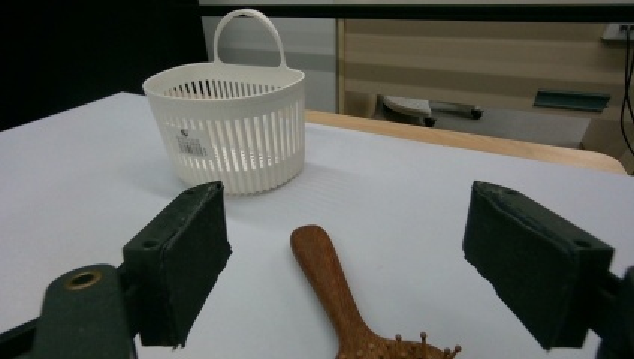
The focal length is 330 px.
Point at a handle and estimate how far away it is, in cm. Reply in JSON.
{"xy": [311, 244], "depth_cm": 23.7}
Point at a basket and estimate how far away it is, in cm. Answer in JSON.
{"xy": [228, 108], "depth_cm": 26.5}
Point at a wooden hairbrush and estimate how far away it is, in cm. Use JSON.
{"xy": [362, 344], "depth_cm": 16.5}
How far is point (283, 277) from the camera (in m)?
0.233
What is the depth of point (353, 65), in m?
1.461
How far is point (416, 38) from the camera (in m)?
1.288
